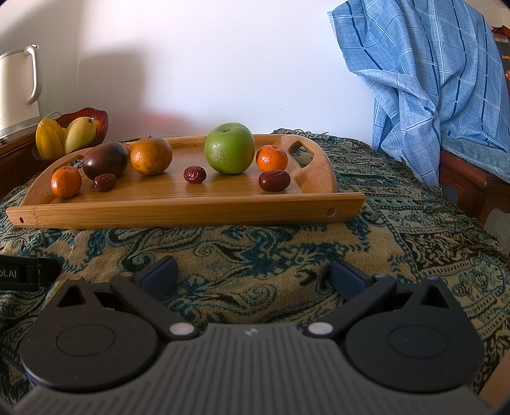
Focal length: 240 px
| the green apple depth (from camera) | 24.9 cm. |
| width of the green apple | 5.6 cm. |
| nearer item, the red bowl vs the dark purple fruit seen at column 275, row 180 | The dark purple fruit. |
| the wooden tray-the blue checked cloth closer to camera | The wooden tray. |
